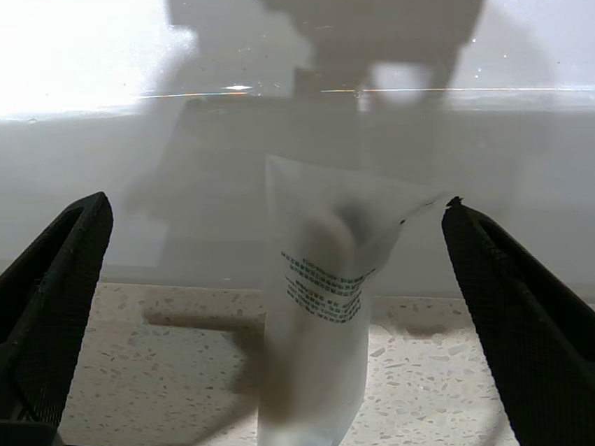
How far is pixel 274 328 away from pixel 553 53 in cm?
18.0

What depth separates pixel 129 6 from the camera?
0.199 m

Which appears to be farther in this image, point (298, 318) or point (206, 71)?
point (206, 71)

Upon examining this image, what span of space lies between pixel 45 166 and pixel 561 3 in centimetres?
23.6

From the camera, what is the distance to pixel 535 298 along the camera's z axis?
90 millimetres

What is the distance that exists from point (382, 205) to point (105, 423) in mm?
189

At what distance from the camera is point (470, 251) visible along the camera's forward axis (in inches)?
4.30

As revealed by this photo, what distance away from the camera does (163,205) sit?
18.6cm

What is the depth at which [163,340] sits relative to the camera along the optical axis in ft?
0.533

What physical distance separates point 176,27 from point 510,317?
184mm

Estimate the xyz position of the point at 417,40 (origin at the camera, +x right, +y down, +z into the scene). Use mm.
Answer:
(53, -82, 215)

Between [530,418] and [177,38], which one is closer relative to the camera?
[530,418]

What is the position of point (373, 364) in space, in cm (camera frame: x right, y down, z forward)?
(2.7, 5.0, 16.4)

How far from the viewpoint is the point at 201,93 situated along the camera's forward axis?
22.7 centimetres

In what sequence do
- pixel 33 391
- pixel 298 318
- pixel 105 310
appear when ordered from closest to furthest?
1. pixel 33 391
2. pixel 298 318
3. pixel 105 310

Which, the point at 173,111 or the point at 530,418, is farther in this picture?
the point at 173,111

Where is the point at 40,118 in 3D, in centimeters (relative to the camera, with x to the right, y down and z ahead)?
(-13.6, -5.5, 22.6)

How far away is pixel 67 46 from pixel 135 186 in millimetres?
80

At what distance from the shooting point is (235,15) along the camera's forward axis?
0.672 ft

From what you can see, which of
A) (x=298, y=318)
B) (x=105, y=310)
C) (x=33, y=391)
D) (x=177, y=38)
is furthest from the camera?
(x=177, y=38)

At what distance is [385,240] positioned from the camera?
0.109m

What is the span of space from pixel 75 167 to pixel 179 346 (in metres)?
0.101

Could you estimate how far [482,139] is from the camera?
0.694 ft
